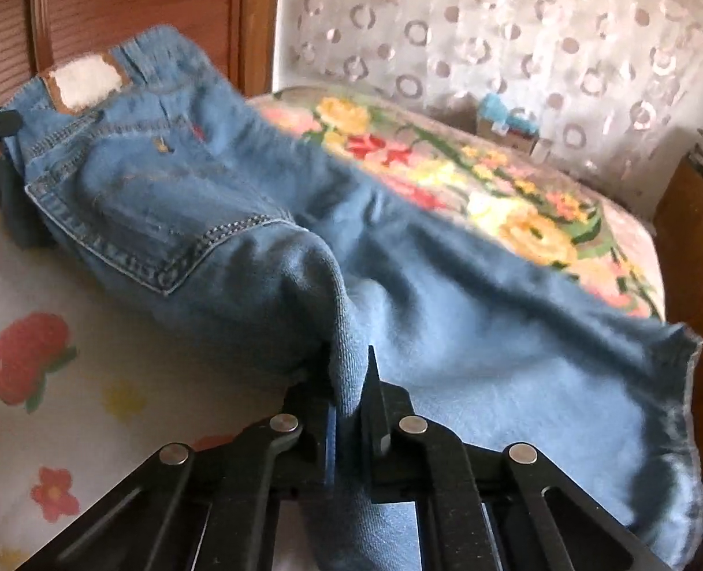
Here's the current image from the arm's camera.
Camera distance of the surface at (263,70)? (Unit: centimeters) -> Approximately 187.6 centimeters
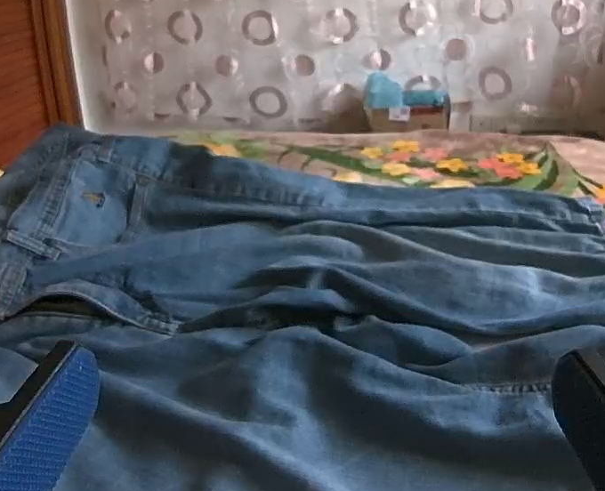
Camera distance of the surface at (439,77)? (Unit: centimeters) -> Approximately 206.7 centimeters
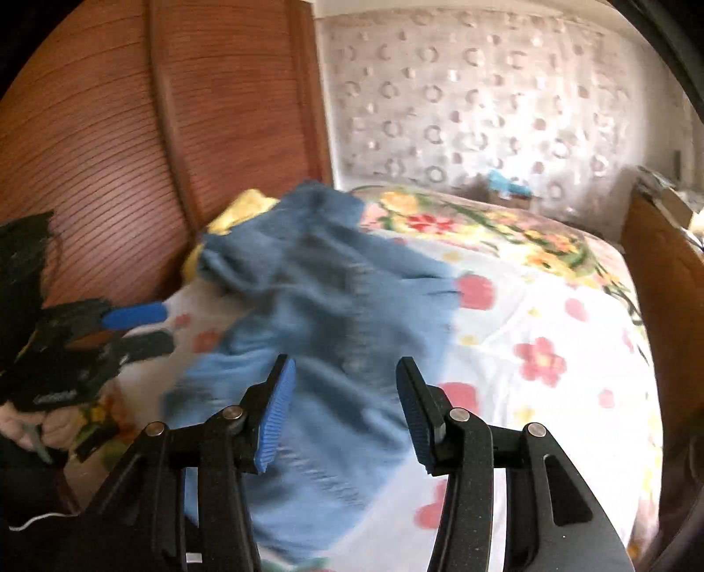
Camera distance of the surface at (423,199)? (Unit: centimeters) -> Approximately 126.0 centimeters
